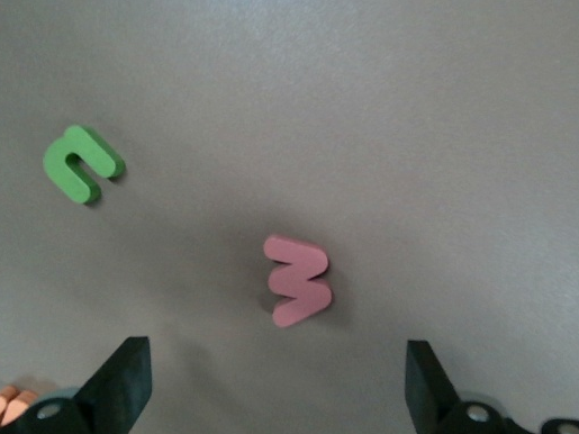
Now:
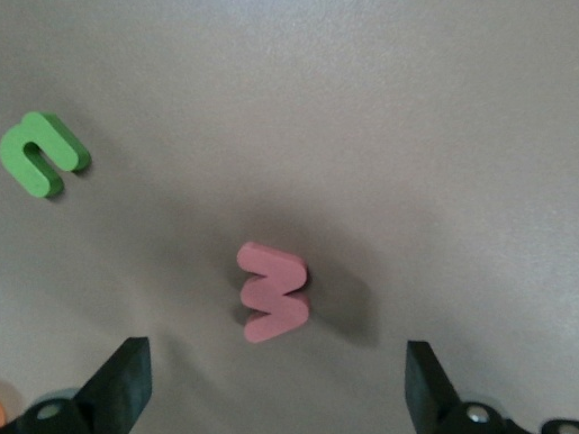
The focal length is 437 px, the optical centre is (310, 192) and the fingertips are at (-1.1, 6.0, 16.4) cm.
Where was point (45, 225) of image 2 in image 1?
[85, 229]
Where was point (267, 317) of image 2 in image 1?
[294, 301]
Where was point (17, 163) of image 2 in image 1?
[60, 172]
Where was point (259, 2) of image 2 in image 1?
[272, 19]
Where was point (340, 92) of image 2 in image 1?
[348, 94]
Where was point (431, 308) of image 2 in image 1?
[432, 300]
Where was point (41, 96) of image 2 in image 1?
[78, 111]
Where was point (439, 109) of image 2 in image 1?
[437, 105]
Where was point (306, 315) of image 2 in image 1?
[329, 297]
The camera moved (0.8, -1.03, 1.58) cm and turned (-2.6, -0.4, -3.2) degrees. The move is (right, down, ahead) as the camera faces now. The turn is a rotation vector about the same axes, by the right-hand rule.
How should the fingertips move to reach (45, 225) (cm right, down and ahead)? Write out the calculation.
Same point in image 1: (85, 229)
Lens distortion: small
With the camera's turn undone = (85, 229) rotated by (2.6, 0.4, 3.2) degrees = (88, 197)
Shift in x = 88 − 45 = 43 px
Pixels from centre = 88 − 310 = -222 px
Depth = (focal length × move right − pixels from centre × move ahead) ÷ shift = (437 × 0.8 − (-222) × 1.58) ÷ 43 = (349.6 − (-350.76)) ÷ 43 = 700.36 ÷ 43 = 16.3 cm
Right of the camera = (x − centre x) × depth ÷ focal length = (45 − 310) × 16.3 ÷ 437 = -9.9 cm
Down from the camera = (y − centre y) × depth ÷ focal length = (225 − 192) × 16.3 ÷ 437 = 1.2 cm
Offset = (right, down, depth) − fingertips = (-9.9, 1.2, 16.3) − (-1.1, 6.0, 16.4) = (-8.8, -4.8, -0.1) cm
Would the fingertips close on that exact spot? no
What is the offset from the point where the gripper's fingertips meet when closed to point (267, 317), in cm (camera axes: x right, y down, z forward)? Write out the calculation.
Same point in image 1: (294, 301)
Lens distortion: small
With the camera's turn undone = (294, 301) rotated by (2.6, 0.4, 3.2) degrees = (292, 279)
Shift in y = 279 − 317 = -38 px
Pixels from centre = 279 − 192 = 87 px
Depth = (focal length × move down − pixels from centre × move ahead) ÷ shift = (437 × (-1.03) − 87 × 1.58) ÷ (-38) = (-450.11 − 137.46) ÷ (-38) = -587.57 ÷ (-38) = 15.5 cm
Right of the camera = (x − centre x) × depth ÷ focal length = (267 − 310) × 15.5 ÷ 437 = -1.5 cm
Down from the camera = (y − centre y) × depth ÷ focal length = (317 − 192) × 15.5 ÷ 437 = 4.4 cm
Offset = (right, down, depth) − fingertips = (-1.5, 4.4, 15.5) − (-1.1, 6.0, 16.4) = (-0.4, -1.6, -0.9) cm
Would the fingertips close on that exact spot? maybe
